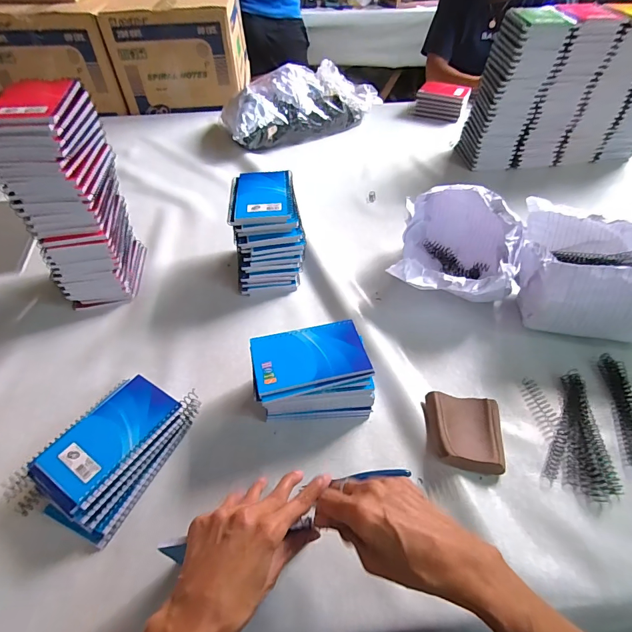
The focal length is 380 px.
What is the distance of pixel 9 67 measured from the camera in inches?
42.41

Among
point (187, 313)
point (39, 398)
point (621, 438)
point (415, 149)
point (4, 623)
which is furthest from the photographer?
point (415, 149)

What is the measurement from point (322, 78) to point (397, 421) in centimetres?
97.7

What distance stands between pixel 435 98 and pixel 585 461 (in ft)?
3.442

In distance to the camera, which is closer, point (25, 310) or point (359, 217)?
point (25, 310)

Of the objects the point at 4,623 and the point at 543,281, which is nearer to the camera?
the point at 4,623

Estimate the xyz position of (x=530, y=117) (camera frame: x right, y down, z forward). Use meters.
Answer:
(0.469, -0.436, 0.835)

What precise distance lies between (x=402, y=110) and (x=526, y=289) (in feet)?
2.740

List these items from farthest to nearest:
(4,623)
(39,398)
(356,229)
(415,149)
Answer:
1. (415,149)
2. (356,229)
3. (39,398)
4. (4,623)

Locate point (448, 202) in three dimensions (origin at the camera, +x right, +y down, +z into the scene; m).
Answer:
(0.235, -0.202, 0.679)

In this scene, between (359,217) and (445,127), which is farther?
(445,127)

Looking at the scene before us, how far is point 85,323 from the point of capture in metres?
0.602

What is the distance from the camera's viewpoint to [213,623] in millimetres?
259

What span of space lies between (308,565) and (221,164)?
0.879 meters

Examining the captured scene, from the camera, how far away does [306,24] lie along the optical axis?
221.8 cm

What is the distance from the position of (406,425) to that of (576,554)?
199mm

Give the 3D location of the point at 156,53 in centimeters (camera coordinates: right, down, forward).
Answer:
(-45.6, -75.2, 109.0)

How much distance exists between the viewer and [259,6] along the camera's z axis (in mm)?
2039

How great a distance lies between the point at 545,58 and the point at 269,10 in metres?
1.883

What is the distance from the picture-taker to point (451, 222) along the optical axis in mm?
688

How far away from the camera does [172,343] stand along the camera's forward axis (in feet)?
1.866

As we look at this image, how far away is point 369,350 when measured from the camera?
543mm

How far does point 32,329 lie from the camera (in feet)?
1.914
